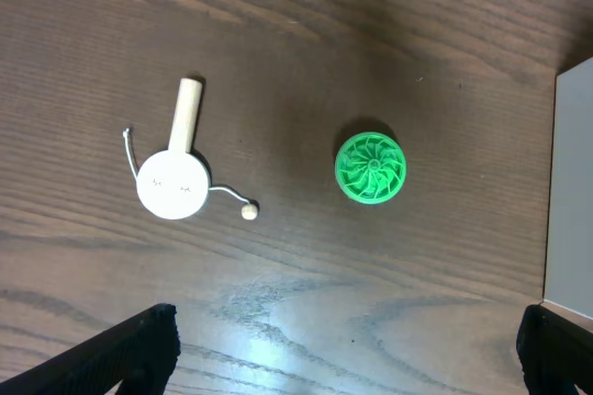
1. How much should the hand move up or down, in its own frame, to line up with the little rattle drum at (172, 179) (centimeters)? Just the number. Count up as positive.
-3
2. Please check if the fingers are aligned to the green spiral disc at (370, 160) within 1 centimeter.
no
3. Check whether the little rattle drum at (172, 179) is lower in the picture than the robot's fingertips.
no
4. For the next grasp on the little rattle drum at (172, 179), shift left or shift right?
left
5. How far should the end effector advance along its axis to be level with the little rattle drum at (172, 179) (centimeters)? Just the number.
17
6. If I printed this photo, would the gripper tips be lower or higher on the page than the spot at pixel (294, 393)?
higher
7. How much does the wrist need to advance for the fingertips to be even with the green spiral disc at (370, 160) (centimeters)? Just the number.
17
